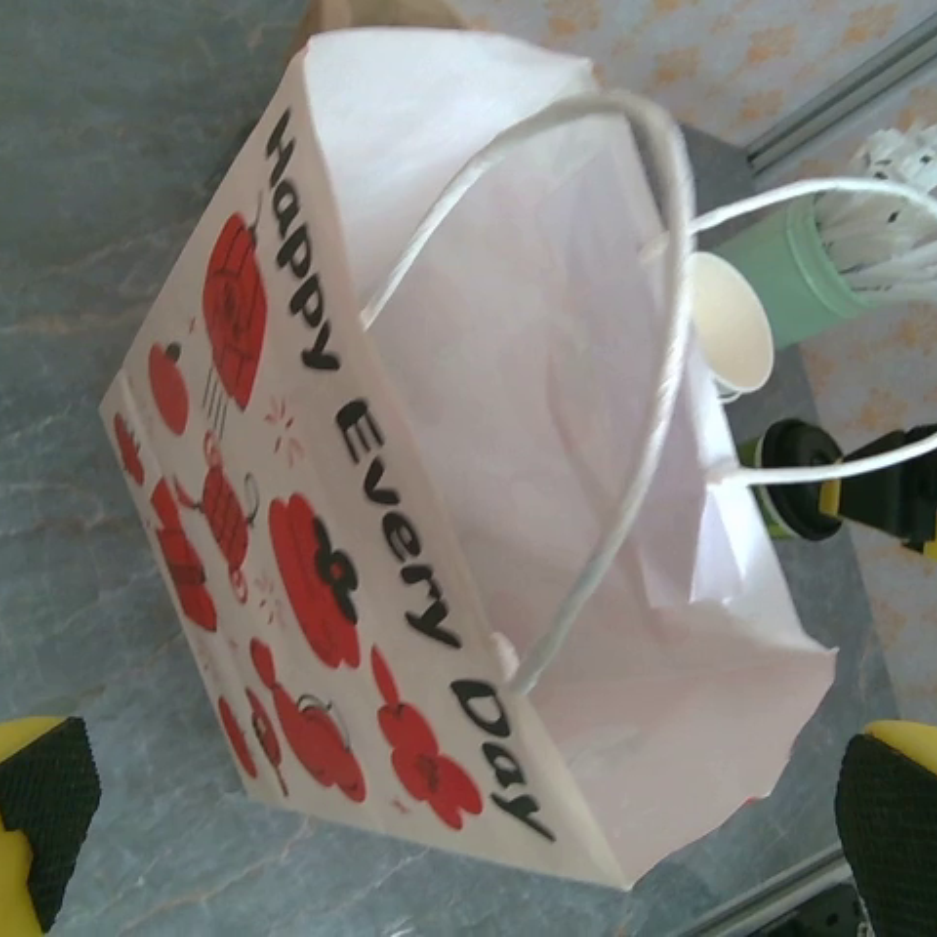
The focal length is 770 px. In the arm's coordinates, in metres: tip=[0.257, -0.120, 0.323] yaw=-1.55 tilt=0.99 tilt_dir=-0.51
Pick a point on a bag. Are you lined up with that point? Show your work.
Bag: at (377, 508)
Spot straight below the gripper: (37, 757)
Offset right in the image ≈ 0.031 m
Offset up in the image ≈ 0.058 m
Image right, in the arm's axes = (cos(yaw), sin(yaw)) = (cos(-1.55), sin(-1.55)) = (0.021, -1.000)
Image up, in the arm's axes = (-sin(yaw), cos(yaw)) = (1.000, 0.021)
Move = offset right · image right + offset up · image up = 0.031 · (0.021, -1.000) + 0.058 · (1.000, 0.021) = (0.059, -0.030) m
New position = tip + move = (0.257, -0.120) + (0.059, -0.030) = (0.316, -0.150) m
Length of the move = √(0.059² + (-0.030)²) = 0.066 m
Lined up (within 0.02 m)? 0.066 ≥ 0.02, so no
